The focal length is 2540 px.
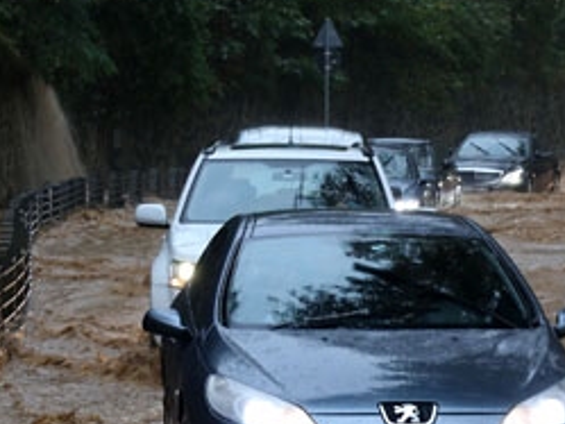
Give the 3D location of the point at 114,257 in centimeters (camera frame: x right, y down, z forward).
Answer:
(-206, 56, 3121)

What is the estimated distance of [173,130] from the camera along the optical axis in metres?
52.4

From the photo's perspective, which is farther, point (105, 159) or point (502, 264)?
point (105, 159)

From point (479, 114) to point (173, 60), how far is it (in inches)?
974

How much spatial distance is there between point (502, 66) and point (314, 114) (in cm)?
1253

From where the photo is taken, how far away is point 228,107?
54.6 metres

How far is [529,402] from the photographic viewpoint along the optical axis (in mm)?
10467

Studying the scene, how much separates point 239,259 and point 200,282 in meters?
0.36

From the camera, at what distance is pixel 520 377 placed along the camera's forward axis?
10650 mm

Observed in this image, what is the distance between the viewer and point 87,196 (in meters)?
41.5

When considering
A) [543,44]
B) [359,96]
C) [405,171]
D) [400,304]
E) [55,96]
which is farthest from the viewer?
[543,44]

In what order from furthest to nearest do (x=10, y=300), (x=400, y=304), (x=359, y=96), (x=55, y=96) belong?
(x=359, y=96)
(x=55, y=96)
(x=10, y=300)
(x=400, y=304)

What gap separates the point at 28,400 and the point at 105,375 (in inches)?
72.6

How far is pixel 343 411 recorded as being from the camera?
1028 centimetres

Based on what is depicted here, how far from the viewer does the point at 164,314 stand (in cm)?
1190

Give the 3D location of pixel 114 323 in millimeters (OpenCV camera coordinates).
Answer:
(-1481, 981, 22445)

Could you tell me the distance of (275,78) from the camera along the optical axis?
179 feet

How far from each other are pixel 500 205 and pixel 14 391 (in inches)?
1177

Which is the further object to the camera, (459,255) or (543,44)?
(543,44)

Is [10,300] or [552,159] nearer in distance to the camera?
[10,300]

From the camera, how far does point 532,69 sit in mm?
73612

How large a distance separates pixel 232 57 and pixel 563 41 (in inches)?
1002

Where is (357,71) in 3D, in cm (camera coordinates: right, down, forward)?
(179, -336, 6072)
